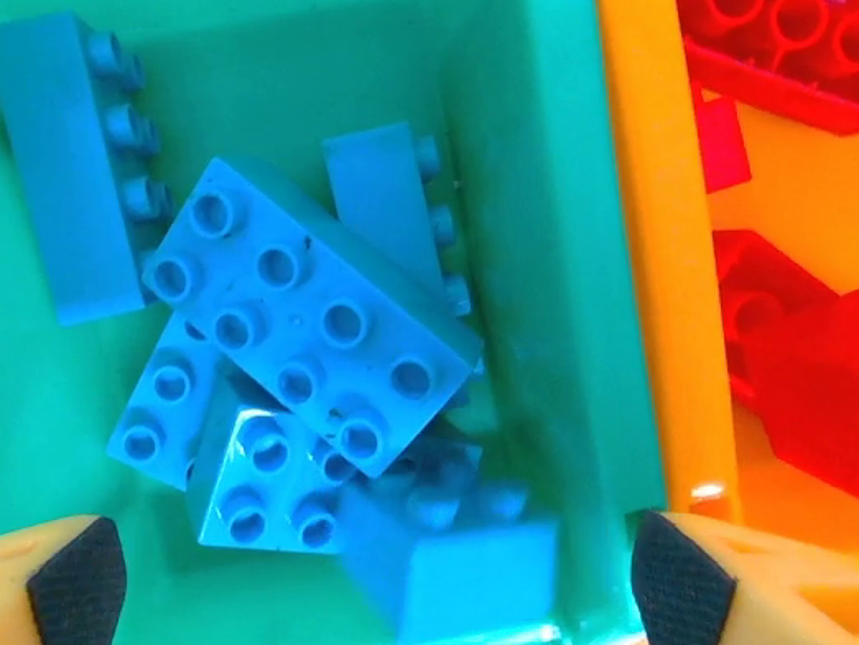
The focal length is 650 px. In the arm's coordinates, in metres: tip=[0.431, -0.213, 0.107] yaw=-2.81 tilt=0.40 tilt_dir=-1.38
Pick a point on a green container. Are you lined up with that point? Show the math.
Green container: pixel (555, 155)
Going straight down, the gripper lands at: (366, 475)
Offset right in the picture ~ 0.028 m
Offset up in the picture ~ 0.056 m
Picture right, in the arm's axes = (cos(yaw), sin(yaw)) = (cos(-2.81), sin(-2.81)) = (-0.946, -0.326)
Picture up, in the arm's axes = (-sin(yaw), cos(yaw)) = (0.326, -0.946)
Move = offset right * picture right + offset up * picture up = 0.028 * (-0.946, -0.326) + 0.056 * (0.326, -0.946) = (-0.008, -0.062) m
Goal = tip + move = (0.431, -0.213) + (-0.008, -0.062) = (0.423, -0.275) m
Distance to move = sqrt((-0.008)**2 + (-0.062)**2) = 0.063 m
Lined up (within 0.02 m)? 0.063 >= 0.02, so no
